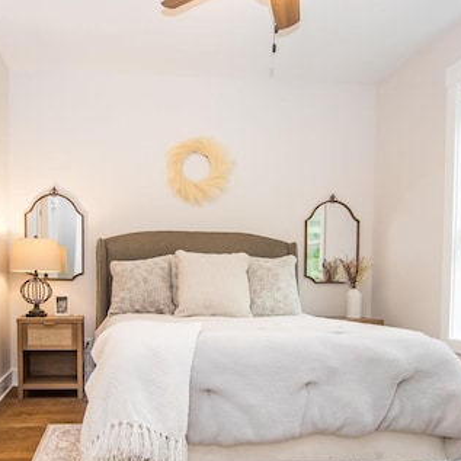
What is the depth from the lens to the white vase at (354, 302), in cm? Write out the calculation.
Opposite edges: (354, 288), (354, 319)
True span across the view ≈ 26.7 cm
Apparent span = 319 − 288 = 31 px
Focal length ≈ 470 px
Depth = focal length × true span / apparent span = 470 × 26.7 / 31 = 404.8 cm
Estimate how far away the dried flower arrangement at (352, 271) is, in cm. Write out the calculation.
Opposite edges: (355, 258), (355, 288)
True span across the view ≈ 27.1 cm
Apparent span = 288 − 258 = 30 px
Depth = focal length × true span / apparent span = 470 × 27.1 / 30 = 424.6 cm
